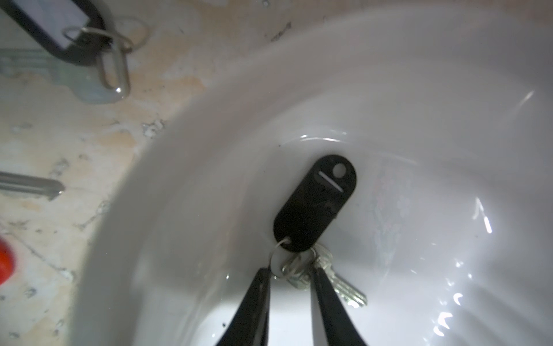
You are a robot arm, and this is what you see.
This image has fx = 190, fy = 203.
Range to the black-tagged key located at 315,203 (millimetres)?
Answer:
92 mm
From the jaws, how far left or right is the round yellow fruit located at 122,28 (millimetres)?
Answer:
not in view
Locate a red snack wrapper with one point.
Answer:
no red snack wrapper in view
